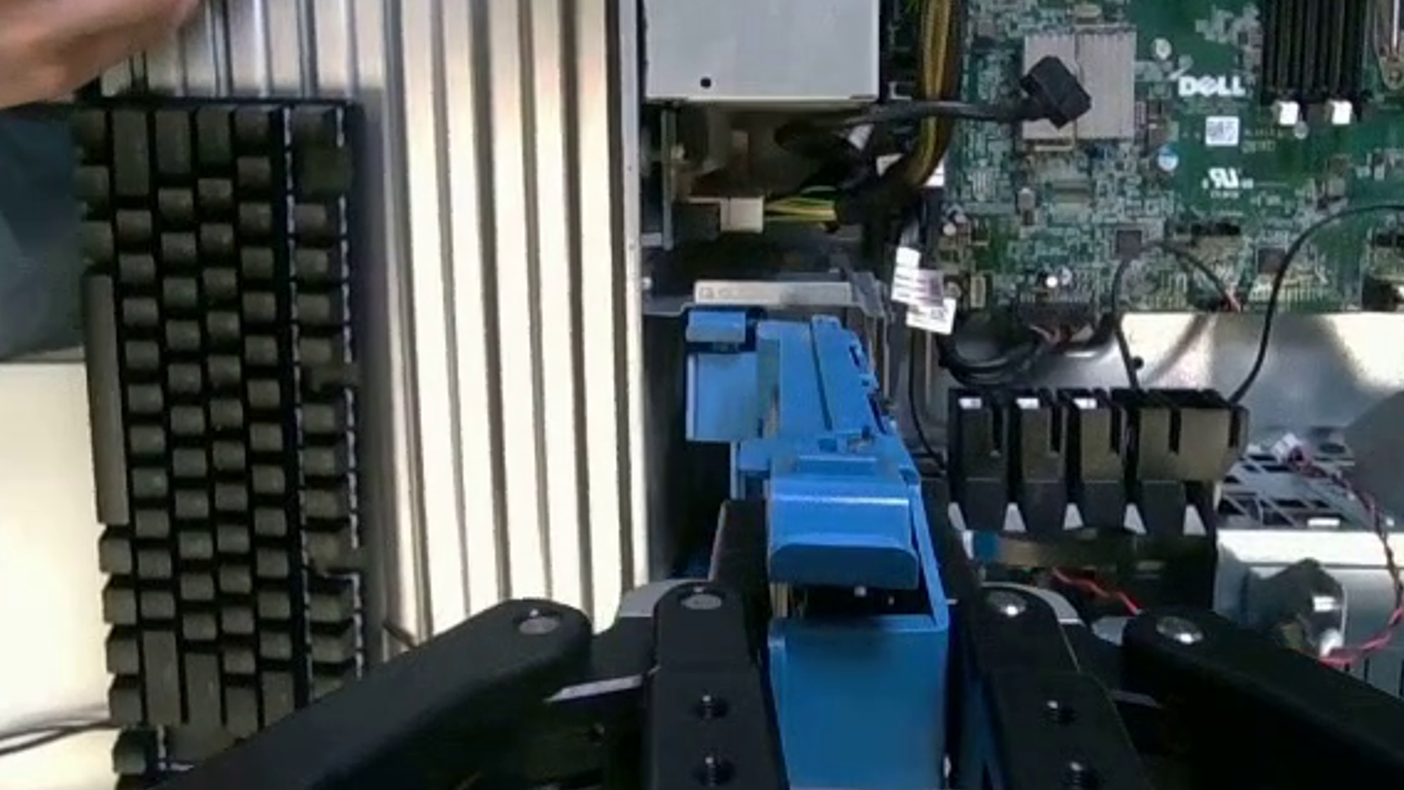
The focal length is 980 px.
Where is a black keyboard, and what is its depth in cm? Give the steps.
Position in the image: (219, 204)
Endpoints: (95, 446), (358, 441)
Size in the image = sqrt((358 - 95)**2 + (446 - 441)**2) = 263 px
True size ~ 11.9 cm
Depth = focal length * true size / size in the image = 980 * 11.9 / 263 = 44.3 cm
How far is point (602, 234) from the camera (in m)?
0.437
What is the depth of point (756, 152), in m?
0.411
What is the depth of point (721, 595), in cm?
11.0
